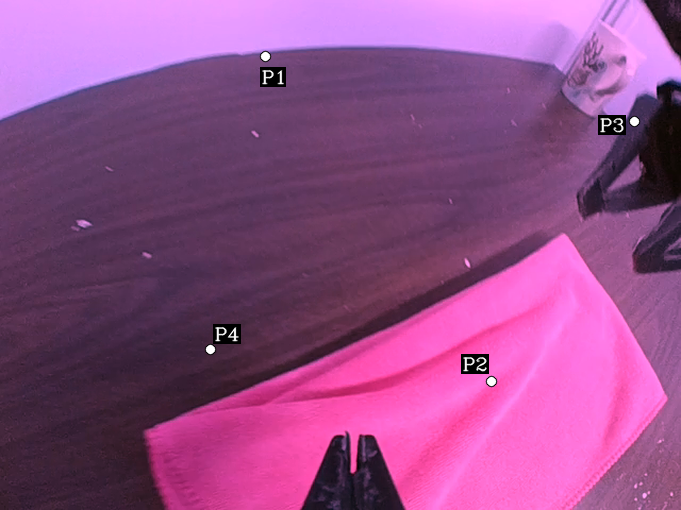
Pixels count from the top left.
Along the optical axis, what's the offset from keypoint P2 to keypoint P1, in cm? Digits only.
13.8
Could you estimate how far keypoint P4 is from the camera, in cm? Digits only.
16.6
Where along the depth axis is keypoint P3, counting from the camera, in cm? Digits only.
13.3
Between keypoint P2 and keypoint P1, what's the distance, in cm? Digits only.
34.5
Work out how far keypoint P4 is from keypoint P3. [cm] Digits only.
24.6
